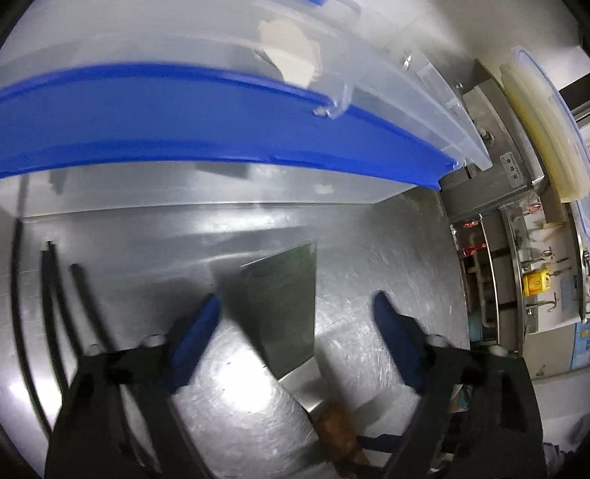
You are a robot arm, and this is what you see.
viewer distance to the spot at (348, 218) = 22.9 cm
camera range to the spot at (439, 193) = 39.6 cm
the spot at (277, 224) camera depth = 18.4 cm
